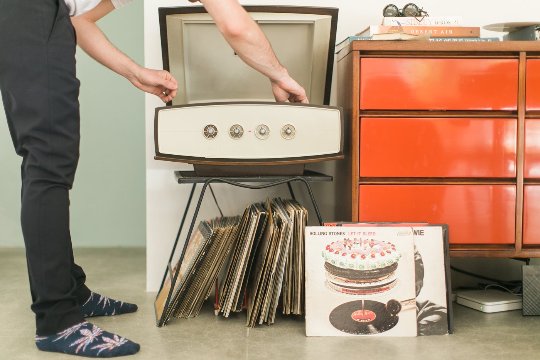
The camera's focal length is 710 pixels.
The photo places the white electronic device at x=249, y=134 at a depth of 6.8 feet.
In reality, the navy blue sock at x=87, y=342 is 0.3 feet wide.
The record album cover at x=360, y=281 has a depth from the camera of 6.6 feet.
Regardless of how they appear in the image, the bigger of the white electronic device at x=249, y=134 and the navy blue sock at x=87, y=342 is the white electronic device.
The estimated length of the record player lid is 1.8 feet.
